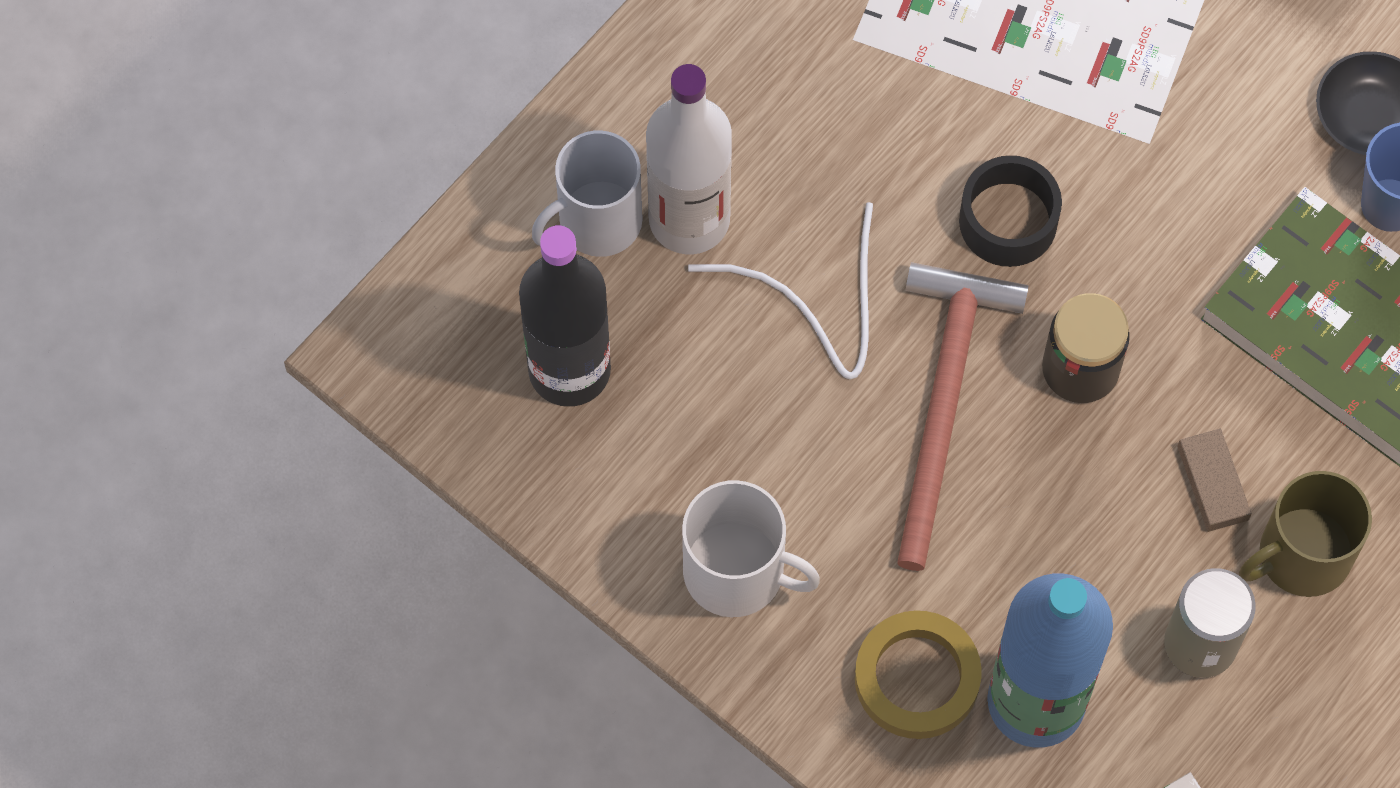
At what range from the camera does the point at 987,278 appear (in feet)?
11.527

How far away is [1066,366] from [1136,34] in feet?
1.265

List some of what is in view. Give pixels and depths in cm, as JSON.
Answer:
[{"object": "can", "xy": [1209, 622], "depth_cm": 329.6}, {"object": "mug", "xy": [597, 193], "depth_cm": 356.3}]

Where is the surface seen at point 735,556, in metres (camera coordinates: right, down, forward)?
(0.032, 0.146, 3.440)

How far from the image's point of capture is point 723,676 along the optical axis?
3406 millimetres

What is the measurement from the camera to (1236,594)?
330.4 centimetres

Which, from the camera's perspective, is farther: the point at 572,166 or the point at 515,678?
the point at 515,678

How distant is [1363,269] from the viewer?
11.508ft

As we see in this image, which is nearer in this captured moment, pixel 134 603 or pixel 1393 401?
pixel 1393 401

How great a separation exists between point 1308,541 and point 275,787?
4.454ft

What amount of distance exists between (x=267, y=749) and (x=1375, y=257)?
1455 mm

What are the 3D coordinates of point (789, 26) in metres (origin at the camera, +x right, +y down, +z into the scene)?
(0.085, -0.348, 3.627)

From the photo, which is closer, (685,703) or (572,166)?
(572,166)

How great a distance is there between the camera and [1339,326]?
348.8 cm

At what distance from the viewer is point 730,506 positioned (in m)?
3.406

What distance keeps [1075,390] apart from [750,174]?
37.3 cm

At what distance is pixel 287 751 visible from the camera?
429.6 centimetres

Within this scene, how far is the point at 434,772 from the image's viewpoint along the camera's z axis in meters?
4.288
